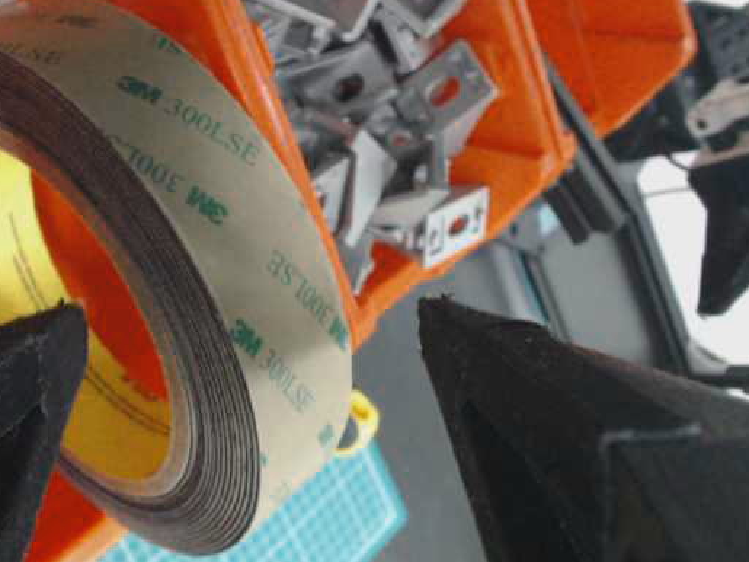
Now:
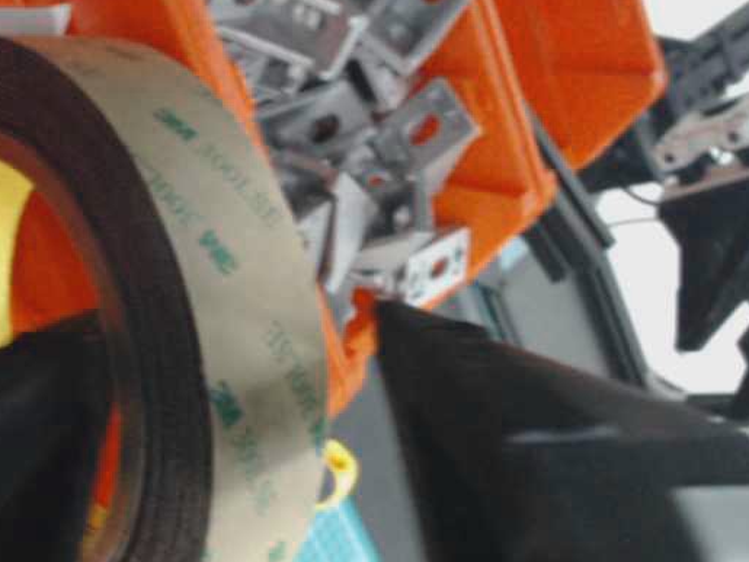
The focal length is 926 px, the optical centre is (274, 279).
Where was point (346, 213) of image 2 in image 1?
[365, 170]
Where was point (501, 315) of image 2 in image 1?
[540, 281]
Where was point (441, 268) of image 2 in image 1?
[460, 226]
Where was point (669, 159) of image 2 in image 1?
[701, 125]
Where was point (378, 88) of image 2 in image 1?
[400, 49]
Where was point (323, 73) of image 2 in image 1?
[345, 35]
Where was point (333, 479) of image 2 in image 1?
[356, 428]
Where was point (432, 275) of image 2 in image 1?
[451, 232]
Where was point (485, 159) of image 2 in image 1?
[504, 121]
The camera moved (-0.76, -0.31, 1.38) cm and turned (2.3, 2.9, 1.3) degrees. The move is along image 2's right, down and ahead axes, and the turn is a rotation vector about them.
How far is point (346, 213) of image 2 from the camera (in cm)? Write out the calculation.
Same point in image 1: (365, 170)
Lens distortion: small
Without the rotation = (365, 170) rotated by (-2.3, -2.9, -1.3) degrees = (316, 206)
Parallax in x = 316 − 346 = -30 px
Pixels from centre = 316 − 274 = 42 px
Depth = (focal length × move right − pixels from centre × move ahead) / parallax = (926 × (-0.76) − 42 × 1.38) / (-30) = (-703.76 − 57.96) / (-30) = -761.72 / (-30) = 25.4 cm
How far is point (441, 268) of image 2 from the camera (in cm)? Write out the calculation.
Same point in image 1: (460, 226)
Lens distortion: small
Without the rotation = (460, 226) rotated by (-2.3, -2.9, -1.3) degrees = (411, 260)
Parallax in x = 411 − 441 = -30 px
Pixels from centre = 411 − 274 = 137 px
Depth = (focal length × move right − pixels from centre × move ahead) / parallax = (926 × (-0.76) − 137 × 1.38) / (-30) = (-703.76 − 189.06) / (-30) = -892.82 / (-30) = 29.8 cm
